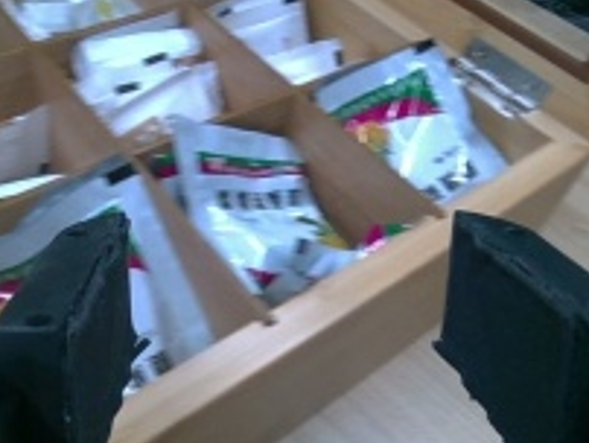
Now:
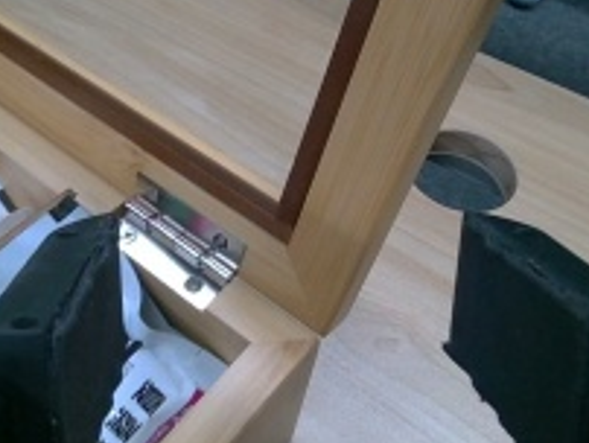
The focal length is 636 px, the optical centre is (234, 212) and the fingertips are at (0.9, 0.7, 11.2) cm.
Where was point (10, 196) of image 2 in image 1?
[344, 55]
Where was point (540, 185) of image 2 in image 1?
out of view
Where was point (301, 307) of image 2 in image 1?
[586, 127]
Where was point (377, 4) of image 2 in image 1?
out of view
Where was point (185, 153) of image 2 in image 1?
[515, 27]
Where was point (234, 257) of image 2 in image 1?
[538, 96]
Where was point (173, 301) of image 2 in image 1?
[491, 116]
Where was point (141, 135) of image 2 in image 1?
[483, 12]
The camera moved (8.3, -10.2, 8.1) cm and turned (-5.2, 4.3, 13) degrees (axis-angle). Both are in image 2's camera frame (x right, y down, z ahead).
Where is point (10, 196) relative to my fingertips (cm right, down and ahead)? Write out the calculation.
Match in image 1: (344, 55)
Lens distortion: small
Without the rotation = (344, 55) rotated by (5.2, -4.3, -13) degrees = (253, -22)
Parallax in x = 253 - 10 = 243 px
Pixels from centre = 253 - 234 = 19 px
Depth = (focal length * move right - pixels from centre * move ahead) / parallax = (636 * 8.3 - 19 * 8.1) / 243 = (5278.8 - 153.9) / 243 = 5124.9 / 243 = 21.1 cm
Right of the camera = (x - centre x) * depth / focal length = (10 - 234) * 21.1 / 636 = -7.4 cm
Down from the camera = (y - centre y) * depth / focal length = (196 - 212) * 21.1 / 636 = -0.5 cm
Offset = (right, down, depth) - fingertips = (-7.4, -0.5, 21.1) - (0.9, 0.7, 11.2) = (-8.3, -1.2, 9.9) cm
Between the fingers? no
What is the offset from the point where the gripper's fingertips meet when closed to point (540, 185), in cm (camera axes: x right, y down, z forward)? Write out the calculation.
Match in image 1: out of view, so can't triangulate
Estimated depth ~ 28.3 cm
Right of the camera = (x - centre x) * depth / focal length = (540 - 234) * 28.3 / 636 = 13.6 cm
Down from the camera = (y - centre y) * depth / focal length = (185 - 212) * 28.3 / 636 = -1.2 cm
Offset = (right, down, depth) - fingertips = (13.6, -1.2, 28.3) - (0.9, 0.7, 11.2) = (12.7, -1.9, 17.1) cm
Between the fingers? no
